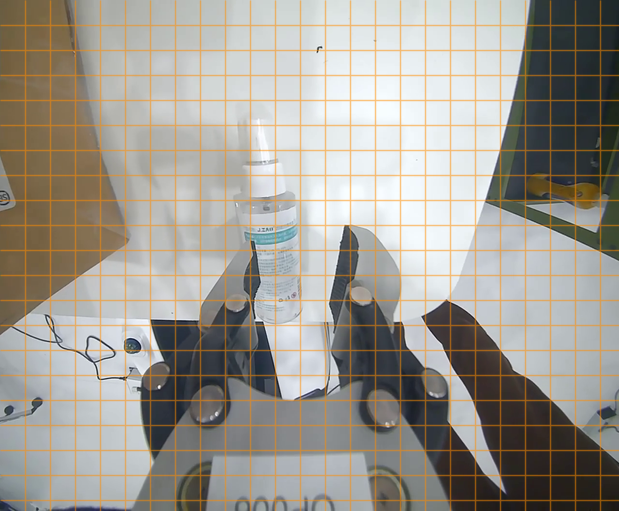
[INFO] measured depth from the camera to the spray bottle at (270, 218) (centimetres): 15
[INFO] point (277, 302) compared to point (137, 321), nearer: point (277, 302)
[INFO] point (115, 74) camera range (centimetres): 14
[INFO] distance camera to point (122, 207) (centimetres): 18
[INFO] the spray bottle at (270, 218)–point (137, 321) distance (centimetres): 62
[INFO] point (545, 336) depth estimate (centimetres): 104
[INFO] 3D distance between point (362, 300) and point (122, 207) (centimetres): 20
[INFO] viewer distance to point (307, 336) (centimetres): 61
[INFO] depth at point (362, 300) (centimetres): 8
